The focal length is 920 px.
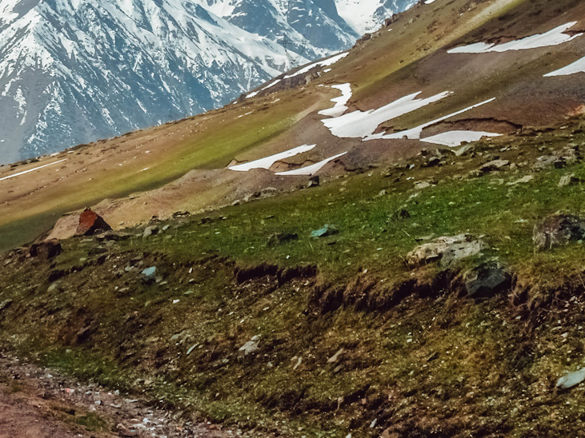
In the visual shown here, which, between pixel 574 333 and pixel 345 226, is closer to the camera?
pixel 574 333

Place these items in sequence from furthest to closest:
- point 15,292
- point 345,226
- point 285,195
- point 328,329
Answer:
point 285,195 > point 15,292 > point 345,226 > point 328,329

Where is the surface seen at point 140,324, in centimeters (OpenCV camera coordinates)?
(-410, 280, 2479)

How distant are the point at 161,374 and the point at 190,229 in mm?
12298

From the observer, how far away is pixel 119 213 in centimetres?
6238

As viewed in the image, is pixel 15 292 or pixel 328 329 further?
pixel 15 292

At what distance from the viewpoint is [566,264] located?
17276mm

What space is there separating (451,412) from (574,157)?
1482cm

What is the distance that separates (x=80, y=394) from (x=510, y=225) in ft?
34.0

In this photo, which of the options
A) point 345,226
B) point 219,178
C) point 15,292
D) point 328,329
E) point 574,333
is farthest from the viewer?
point 219,178

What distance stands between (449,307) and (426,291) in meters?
0.88

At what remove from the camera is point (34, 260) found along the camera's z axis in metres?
35.4

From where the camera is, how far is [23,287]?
3308 cm

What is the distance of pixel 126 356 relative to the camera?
23361mm

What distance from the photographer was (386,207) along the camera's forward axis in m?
28.5

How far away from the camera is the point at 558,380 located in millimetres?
14810

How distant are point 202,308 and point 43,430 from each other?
319 inches

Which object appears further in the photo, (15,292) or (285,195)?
(285,195)

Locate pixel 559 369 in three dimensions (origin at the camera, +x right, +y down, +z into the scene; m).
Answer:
(3.96, 2.23, 15.05)

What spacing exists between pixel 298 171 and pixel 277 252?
37058mm

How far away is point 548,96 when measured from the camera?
5764cm

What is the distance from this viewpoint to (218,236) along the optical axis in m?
30.2

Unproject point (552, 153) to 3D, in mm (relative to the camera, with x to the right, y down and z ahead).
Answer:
(7983, -2137, 30117)
